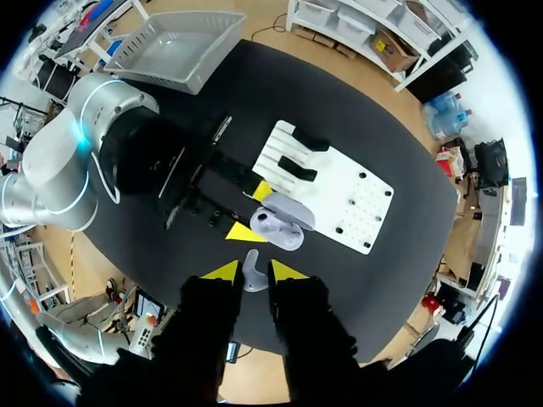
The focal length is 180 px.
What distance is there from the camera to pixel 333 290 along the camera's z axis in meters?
0.33

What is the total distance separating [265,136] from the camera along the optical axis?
32.7cm

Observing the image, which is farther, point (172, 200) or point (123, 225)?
point (123, 225)

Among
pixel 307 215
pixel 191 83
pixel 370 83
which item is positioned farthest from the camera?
pixel 370 83

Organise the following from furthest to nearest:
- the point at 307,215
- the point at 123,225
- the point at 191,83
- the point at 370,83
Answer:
the point at 370,83
the point at 123,225
the point at 191,83
the point at 307,215

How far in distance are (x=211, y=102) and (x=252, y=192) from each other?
274 mm

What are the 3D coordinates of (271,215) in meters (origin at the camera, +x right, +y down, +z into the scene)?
(0.008, 0.015, 0.150)

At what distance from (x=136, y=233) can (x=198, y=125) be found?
27.1 cm

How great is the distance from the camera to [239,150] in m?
0.33

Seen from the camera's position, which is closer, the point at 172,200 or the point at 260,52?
the point at 172,200

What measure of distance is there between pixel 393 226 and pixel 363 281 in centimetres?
14.3

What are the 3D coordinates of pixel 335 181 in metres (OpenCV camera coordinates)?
(0.142, -0.030, 0.322)

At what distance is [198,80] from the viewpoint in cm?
28.8

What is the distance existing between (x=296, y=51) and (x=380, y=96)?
79.4cm

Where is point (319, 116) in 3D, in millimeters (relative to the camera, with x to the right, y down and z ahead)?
(120, -166, 327)

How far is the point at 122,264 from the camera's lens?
32.5 cm

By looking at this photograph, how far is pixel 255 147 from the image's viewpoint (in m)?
0.33

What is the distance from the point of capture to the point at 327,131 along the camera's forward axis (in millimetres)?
328

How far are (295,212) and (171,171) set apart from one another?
0.12 meters

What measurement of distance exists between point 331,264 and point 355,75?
4.967 ft

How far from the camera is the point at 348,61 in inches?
42.41

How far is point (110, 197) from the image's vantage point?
0.32m

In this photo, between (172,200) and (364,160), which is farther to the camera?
(364,160)
